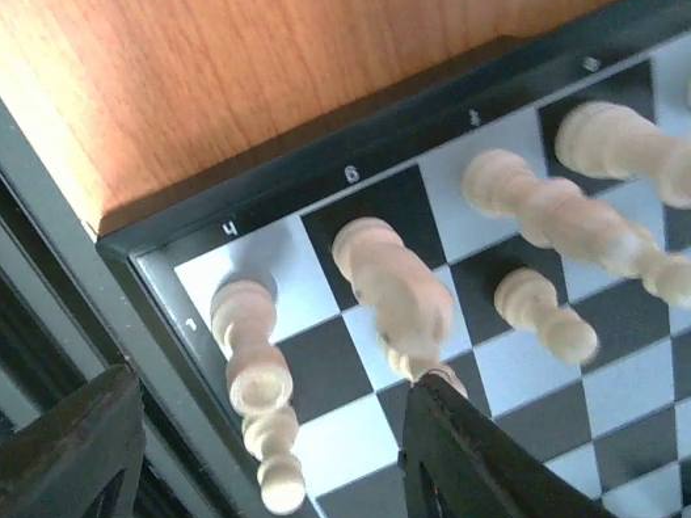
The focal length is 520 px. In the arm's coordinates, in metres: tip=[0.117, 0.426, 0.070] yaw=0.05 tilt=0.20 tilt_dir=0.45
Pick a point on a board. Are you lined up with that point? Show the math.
Board: at (607, 424)
Going straight down, the gripper lands at: (270, 374)
Gap right in the image ~ 0.124 m
Gap up in the image ~ -0.064 m
Image right, in the arm's axes = (cos(yaw), sin(yaw)) = (cos(0.05), sin(0.05)) = (0.999, 0.050)
Image up, in the arm's axes = (-sin(yaw), cos(yaw)) = (-0.050, 0.999)
Move = gap right * image right + gap up * image up = 0.124 * (0.999, 0.050) + (-0.064) * (-0.050, 0.999) = (0.127, -0.058) m
Target = tip + move = (0.117, 0.426) + (0.127, -0.058) = (0.244, 0.368) m
Length of the move = sqrt(0.127**2 + (-0.058)**2) = 0.140 m
Lined up (within 0.02 m)? 0.140 >= 0.02, so no
